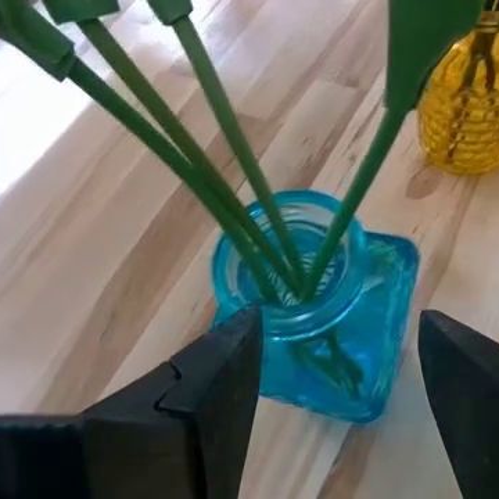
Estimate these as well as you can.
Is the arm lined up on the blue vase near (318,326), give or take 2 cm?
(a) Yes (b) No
(a) Yes
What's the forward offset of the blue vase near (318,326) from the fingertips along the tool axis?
10 mm
